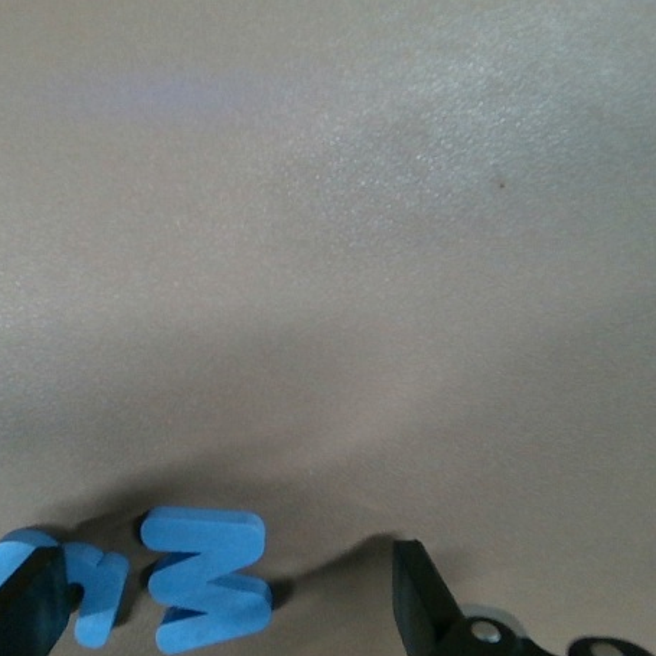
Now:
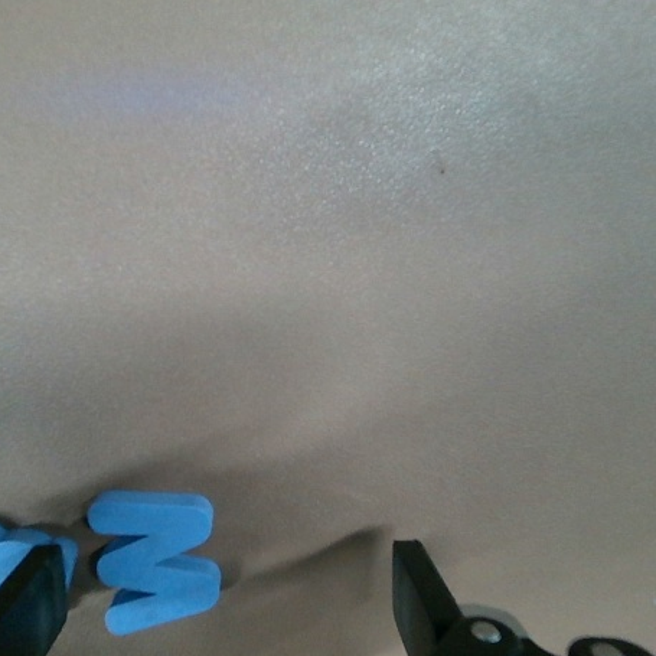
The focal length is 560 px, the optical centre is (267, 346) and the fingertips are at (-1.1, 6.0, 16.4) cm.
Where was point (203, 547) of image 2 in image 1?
[255, 566]
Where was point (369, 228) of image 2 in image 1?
[427, 243]
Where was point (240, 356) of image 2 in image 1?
[293, 372]
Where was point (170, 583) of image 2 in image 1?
[221, 602]
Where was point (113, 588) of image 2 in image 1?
[163, 606]
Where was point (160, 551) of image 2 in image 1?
[212, 569]
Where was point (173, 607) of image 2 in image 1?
[224, 627]
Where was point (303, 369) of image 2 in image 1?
[358, 386]
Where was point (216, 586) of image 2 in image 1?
[268, 606]
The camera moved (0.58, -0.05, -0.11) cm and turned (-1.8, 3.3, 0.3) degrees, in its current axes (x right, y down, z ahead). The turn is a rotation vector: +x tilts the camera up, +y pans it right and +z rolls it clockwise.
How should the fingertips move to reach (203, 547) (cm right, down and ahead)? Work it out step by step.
Match in image 1: (255, 566)
Lens distortion: small
Corrected for the turn = (255, 566) rotated by (1.8, -3.3, -0.3) degrees = (224, 547)
Disparity in x = 224 - 203 = 21 px
Pixels from centre = 224 - 267 = -43 px
Depth = (focal length × move right - pixels from centre × move ahead) / disparity = (560 × 0.58 - (-43) × (-0.11)) / 21 = (324.8 - 4.73) / 21 = 320.07 / 21 = 15.2 cm
Right of the camera = (x - centre x) × depth / focal length = (203 - 267) × 15.2 / 560 = -1.7 cm
Down from the camera = (y - centre y) × depth / focal length = (547 - 346) × 15.2 / 560 = 5.5 cm
From the fingertips = (right, down, depth) - fingertips = (-1.7, 5.5, 15.2) - (-1.1, 6.0, 16.4) = (-0.6, -0.5, -1.2) cm
Between the fingers? yes
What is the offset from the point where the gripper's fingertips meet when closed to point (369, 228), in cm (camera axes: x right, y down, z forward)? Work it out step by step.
Match in image 1: (427, 243)
Lens distortion: small
Corrected for the turn = (427, 243) rotated by (1.8, -3.3, -0.3) degrees = (393, 226)
Disparity in x = 393 - 369 = 24 px
Pixels from centre = 393 - 267 = 126 px
Depth = (focal length × move right - pixels from centre × move ahead) / disparity = (560 × 0.58 - 126 × (-0.11)) / 24 = (324.8 - (-13.86)) / 24 = 338.66 / 24 = 14.1 cm
Right of the camera = (x - centre x) × depth / focal length = (369 - 267) × 14.1 / 560 = 2.6 cm
Down from the camera = (y - centre y) × depth / focal length = (228 - 346) × 14.1 / 560 = -3.0 cm
From the fingertips = (right, down, depth) - fingertips = (2.6, -3.0, 14.1) - (-1.1, 6.0, 16.4) = (3.7, -9.0, -2.3) cm
Between the fingers? no
